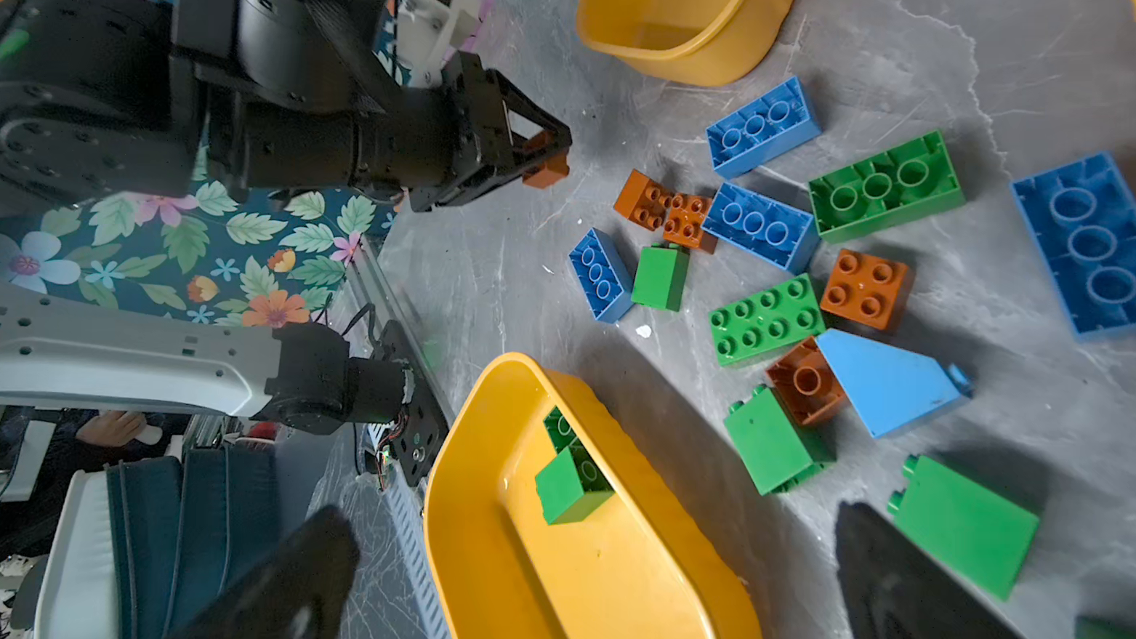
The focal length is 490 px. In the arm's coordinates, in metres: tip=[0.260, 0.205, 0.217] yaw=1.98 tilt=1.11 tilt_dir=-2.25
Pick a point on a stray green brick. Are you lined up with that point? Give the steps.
Stray green brick: at (777, 317)
Where the gripper would land if lowered vertically: (879, 506)
Error right in the picture ~ -0.024 m
Error up in the picture ~ 0.088 m
Picture right, in the arm's axes = (cos(yaw), sin(yaw)) = (cos(1.98), sin(1.98)) = (-0.398, 0.917)
Picture up, in the arm's axes = (-sin(yaw), cos(yaw)) = (-0.917, -0.398)
Move = error right * picture right + error up * picture up = -0.024 * (-0.398, 0.917) + 0.088 * (-0.917, -0.398) = (-0.071, -0.057) m
Goal = tip + move = (0.260, 0.205) + (-0.071, -0.057) = (0.189, 0.148) m
Distance to move = sqrt((-0.071)**2 + (-0.057)**2) = 0.091 m
Lined up (within 0.02 m)? 0.091 >= 0.02, so no
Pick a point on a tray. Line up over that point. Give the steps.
Tray: at (602, 605)
Where the gripper would land if lowered vertically: (879, 506)
Error right in the picture ~ -0.178 m
Error up in the picture ~ -0.055 m
Picture right, in the arm's axes = (cos(yaw), sin(yaw)) = (cos(1.98), sin(1.98)) = (-0.398, 0.917)
Picture up, in the arm's axes = (-sin(yaw), cos(yaw)) = (-0.917, -0.398)
Move = error right * picture right + error up * picture up = -0.178 * (-0.398, 0.917) + (-0.055) * (-0.917, -0.398) = (0.121, -0.141) m
Goal = tip + move = (0.260, 0.205) + (0.121, -0.141) = (0.381, 0.064) m
Distance to move = sqrt(0.121**2 + (-0.141)**2) = 0.186 m
Already lined up (within 0.02 m)? 0.186 >= 0.02, so no
